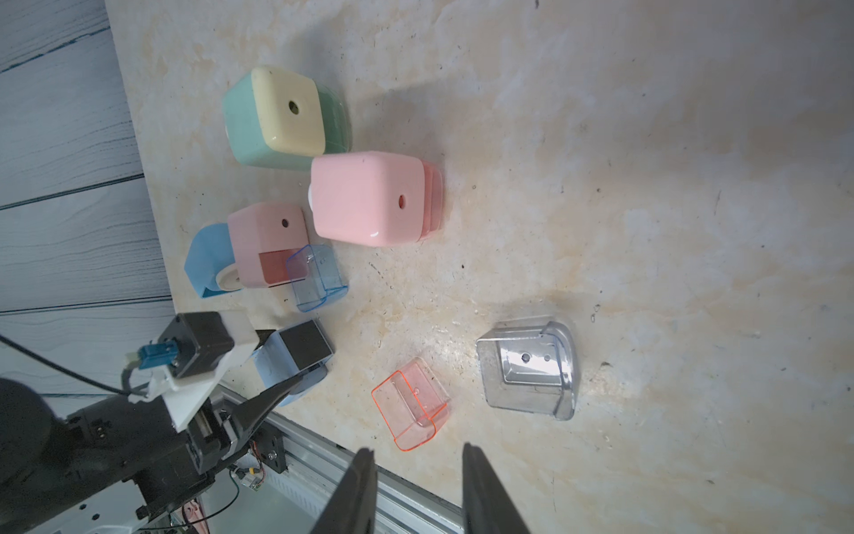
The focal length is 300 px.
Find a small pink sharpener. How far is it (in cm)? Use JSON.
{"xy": [263, 244], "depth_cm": 29.1}
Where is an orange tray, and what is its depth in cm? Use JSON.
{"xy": [410, 401], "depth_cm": 30.1}
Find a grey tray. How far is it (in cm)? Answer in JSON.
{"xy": [530, 364], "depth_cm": 22.5}
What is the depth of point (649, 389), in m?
0.188
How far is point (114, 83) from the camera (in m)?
0.518
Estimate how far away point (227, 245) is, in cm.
34.7
